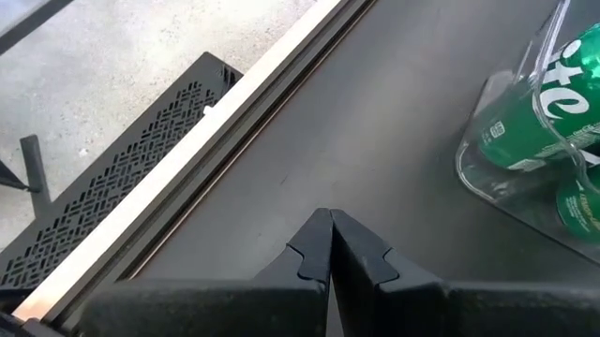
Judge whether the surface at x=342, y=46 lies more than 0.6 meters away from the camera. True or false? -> false
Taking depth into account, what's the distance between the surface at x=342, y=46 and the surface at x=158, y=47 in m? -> 1.151 meters
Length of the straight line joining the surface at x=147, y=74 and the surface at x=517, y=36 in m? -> 1.200 meters
